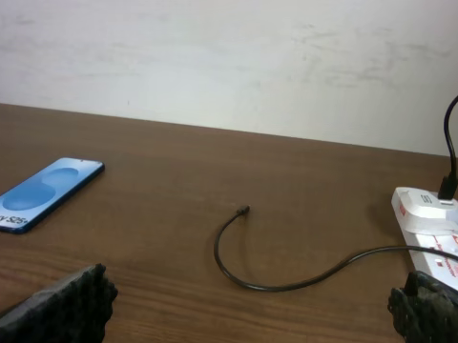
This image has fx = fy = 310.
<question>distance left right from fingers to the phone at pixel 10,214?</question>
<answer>It's 28.3 centimeters left.</answer>
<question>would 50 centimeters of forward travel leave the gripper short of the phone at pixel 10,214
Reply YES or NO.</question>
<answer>NO.</answer>
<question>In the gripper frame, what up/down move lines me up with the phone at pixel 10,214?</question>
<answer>Shift 12.0 centimeters down.</answer>
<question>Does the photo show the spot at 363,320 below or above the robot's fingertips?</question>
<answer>The spot at 363,320 appears below the robot's fingertips in the photo.</answer>
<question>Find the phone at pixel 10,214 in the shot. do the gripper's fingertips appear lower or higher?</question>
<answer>The gripper's fingertips are lower in the shot.</answer>
